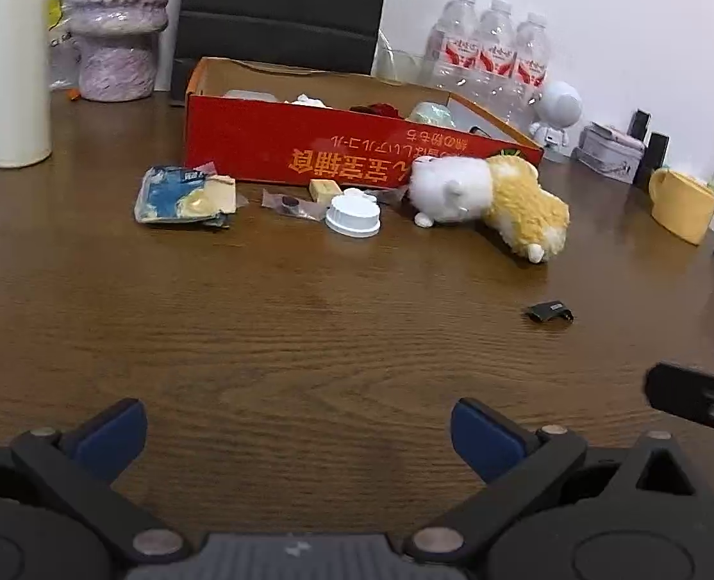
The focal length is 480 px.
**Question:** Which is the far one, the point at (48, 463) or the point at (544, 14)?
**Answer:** The point at (544, 14).

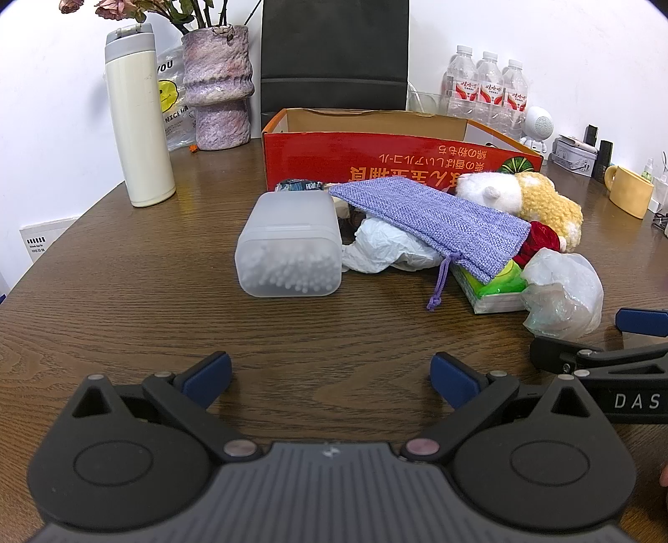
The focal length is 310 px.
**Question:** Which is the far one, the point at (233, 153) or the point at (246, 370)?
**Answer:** The point at (233, 153).

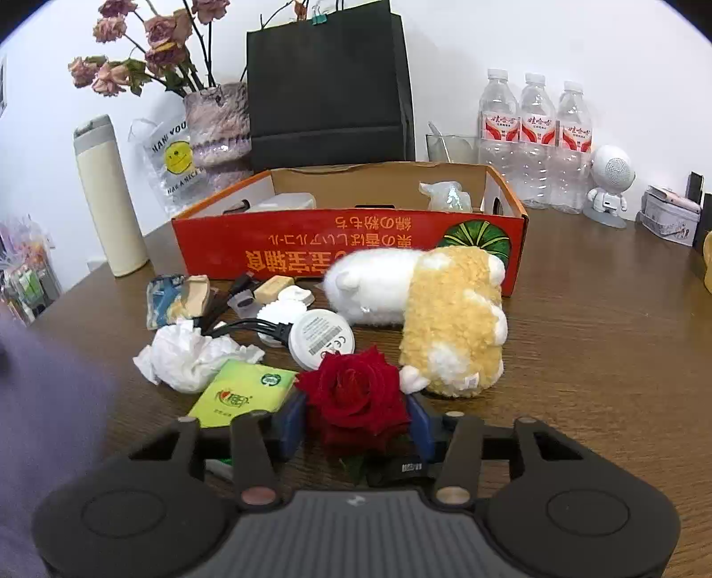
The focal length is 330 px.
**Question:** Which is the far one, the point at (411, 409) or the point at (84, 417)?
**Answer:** The point at (84, 417).

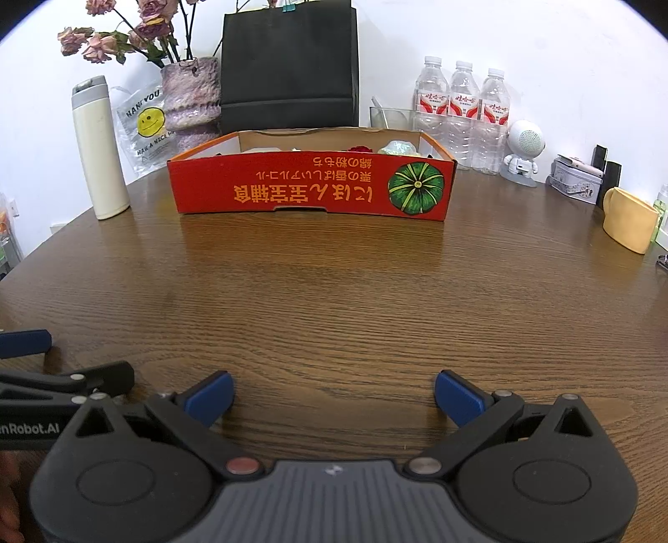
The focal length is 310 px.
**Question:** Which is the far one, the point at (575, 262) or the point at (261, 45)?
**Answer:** The point at (261, 45).

